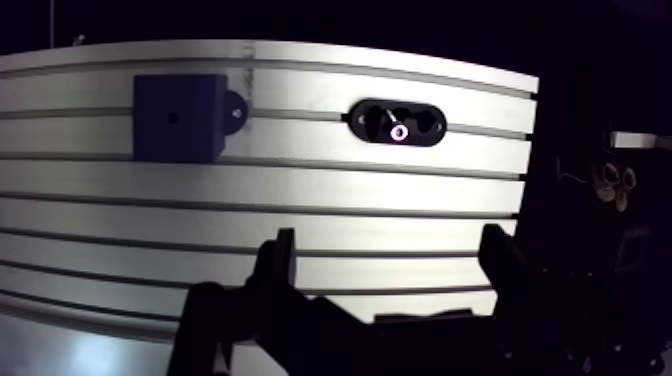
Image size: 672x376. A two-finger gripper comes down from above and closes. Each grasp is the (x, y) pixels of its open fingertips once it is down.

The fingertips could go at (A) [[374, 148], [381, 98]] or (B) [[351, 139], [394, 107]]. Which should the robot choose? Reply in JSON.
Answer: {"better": "A", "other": "slips"}

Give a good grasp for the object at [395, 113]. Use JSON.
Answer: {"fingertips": [[376, 160], [388, 86]]}

